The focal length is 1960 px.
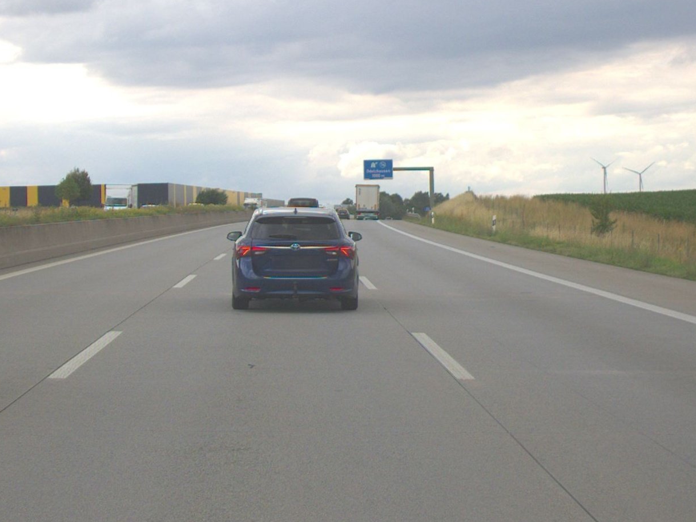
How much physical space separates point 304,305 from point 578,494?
18.0m

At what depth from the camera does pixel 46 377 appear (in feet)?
54.8

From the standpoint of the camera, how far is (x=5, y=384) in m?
16.1

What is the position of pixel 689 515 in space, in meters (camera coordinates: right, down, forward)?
(1.68, 1.25, 9.72)

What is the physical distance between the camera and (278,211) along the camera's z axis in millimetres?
25724

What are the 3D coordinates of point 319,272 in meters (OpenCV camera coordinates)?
(-0.36, 0.15, 24.91)

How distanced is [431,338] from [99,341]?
3.70 meters

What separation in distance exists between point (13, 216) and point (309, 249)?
845 inches

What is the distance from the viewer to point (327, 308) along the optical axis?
2765 centimetres

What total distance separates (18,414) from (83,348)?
242 inches

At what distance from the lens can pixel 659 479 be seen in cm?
1085

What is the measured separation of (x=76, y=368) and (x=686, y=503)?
27.3 feet

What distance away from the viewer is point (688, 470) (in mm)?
11368

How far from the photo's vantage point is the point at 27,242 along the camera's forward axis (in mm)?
44991

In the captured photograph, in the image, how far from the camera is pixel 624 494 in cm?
1037

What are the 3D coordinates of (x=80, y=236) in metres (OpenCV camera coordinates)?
(-7.60, -0.68, 55.46)

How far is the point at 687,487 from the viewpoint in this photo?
426 inches
